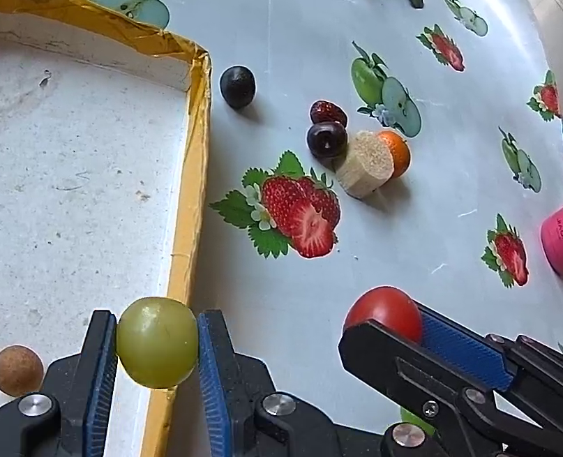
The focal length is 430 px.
**Question:** What is the distance between the camera and the spot at pixel (406,324) in cm? Reply in plain English.
**Answer:** The photo places the spot at pixel (406,324) at a depth of 14.6 cm.

**Question:** What's the range from the camera to the round green grape at (158,342) in cm? Reply in plain English.
**Answer:** The camera is separated from the round green grape at (158,342) by 10.9 cm.

**Question:** How far does the camera sit from the spot at pixel (469,195) in cm? Reply in plain English.
**Answer:** From the look of it, the spot at pixel (469,195) is 39.1 cm from the camera.

**Question:** Estimate the real-world distance between the round green grape at (158,342) and the spot at pixel (406,324). Measure in cm. Reply in plain English.
**Answer:** Straight-line distance, the round green grape at (158,342) to the spot at pixel (406,324): 8.6 cm.

**Question:** Which would the camera see as farther away: the spot at pixel (219,398) or the spot at pixel (270,56)? Reply in plain English.
**Answer:** Of the spot at pixel (219,398) and the spot at pixel (270,56), the one sitting further away is the spot at pixel (270,56).

**Question:** Estimate how far the spot at pixel (409,71) lies from the spot at pixel (54,415) in the physical scene. Measure in cm. Reply in plain English.
**Answer:** A string stretched from the spot at pixel (54,415) to the spot at pixel (409,71) would measure 43.6 cm.

**Question:** the depth at the spot at pixel (349,56) in cm? Reply in plain English.
**Answer:** The spot at pixel (349,56) lies at roughly 36.1 cm from the camera.

**Question:** Which one is closer up, the spot at pixel (54,415) or the spot at pixel (409,71)? Reply in plain English.
**Answer:** Of the two, the spot at pixel (54,415) and the spot at pixel (409,71), the one nearest the camera is the spot at pixel (54,415).

